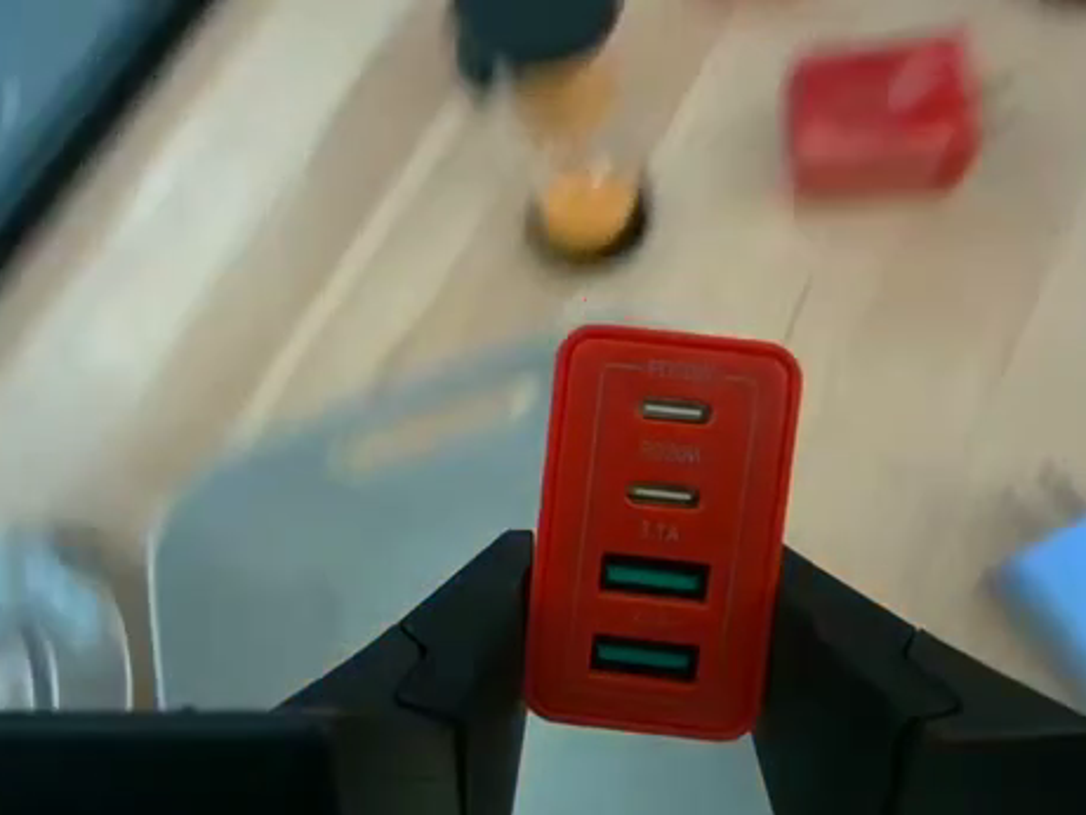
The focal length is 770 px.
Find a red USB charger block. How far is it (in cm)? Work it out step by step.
Location: (677, 401)
Endpoints: (637, 731), (684, 336)
Apparent span = sqrt((684 - 637)^2 + (731 - 336)^2) = 398 px
True span ≈ 4.5 cm
Distance = focal length * true span / apparent span = 770 * 4.5 / 398 = 8.7 cm
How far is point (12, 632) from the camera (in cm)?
23.2
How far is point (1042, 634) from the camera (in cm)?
19.3
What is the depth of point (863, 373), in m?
0.244
